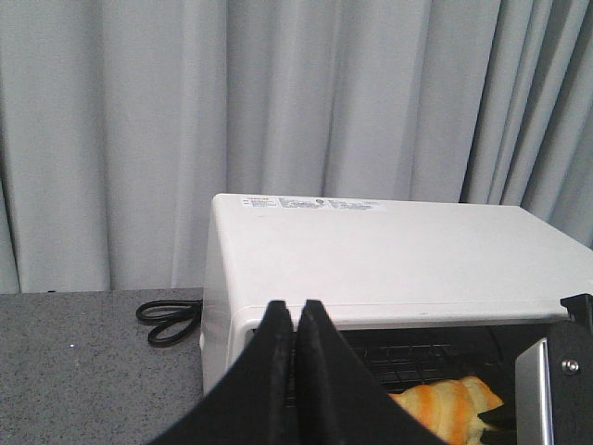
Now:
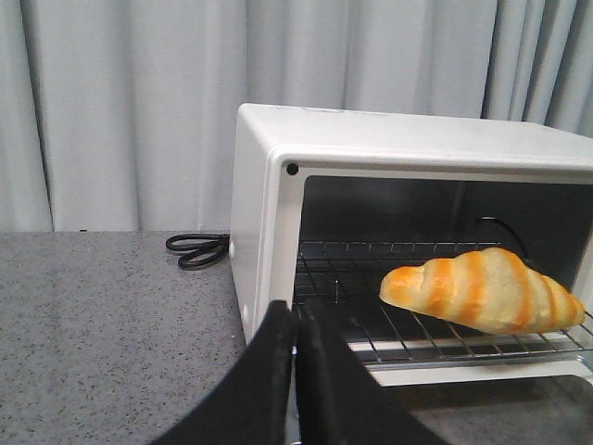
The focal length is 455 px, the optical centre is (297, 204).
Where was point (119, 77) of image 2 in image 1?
[91, 140]
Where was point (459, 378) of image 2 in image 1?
out of view
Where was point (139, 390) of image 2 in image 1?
out of view
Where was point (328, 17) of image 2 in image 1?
[312, 77]
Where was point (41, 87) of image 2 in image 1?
[6, 152]
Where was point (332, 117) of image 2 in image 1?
[308, 218]
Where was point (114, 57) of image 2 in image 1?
[85, 121]
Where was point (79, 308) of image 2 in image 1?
[40, 403]
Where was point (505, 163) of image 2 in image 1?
[481, 315]
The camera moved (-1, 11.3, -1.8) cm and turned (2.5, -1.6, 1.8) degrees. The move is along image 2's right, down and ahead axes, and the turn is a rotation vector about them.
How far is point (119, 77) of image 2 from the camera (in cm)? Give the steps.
Same point in image 1: (91, 140)
Lens distortion: small
With the camera's turn undone = (91, 140) rotated by (-2.5, 1.6, -1.8) degrees = (106, 167)
Shift in y = 167 - 77 = 90 px
Pixels from centre = 167 - 204 = -37 px
Depth = (focal length * move down - pixels from centre * move ahead) / shift = (455 * 11.3 - (-37) * (-1.8)) / 90 = (5141.5 - 66.6) / 90 = 5074.9 / 90 = 56.4 cm
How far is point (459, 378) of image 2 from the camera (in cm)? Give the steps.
Same point in image 1: out of view, so can't triangulate
Estimated depth: about 34.5 cm
